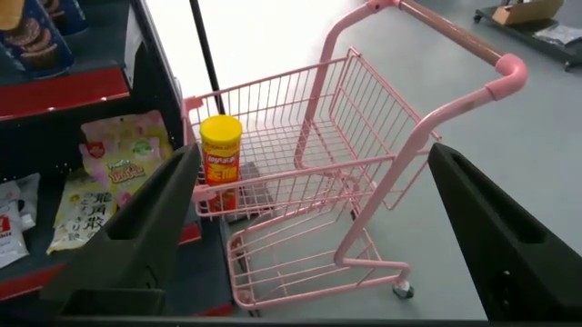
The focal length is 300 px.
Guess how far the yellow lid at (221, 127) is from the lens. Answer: approx. 49cm
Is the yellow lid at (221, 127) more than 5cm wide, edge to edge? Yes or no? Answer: yes
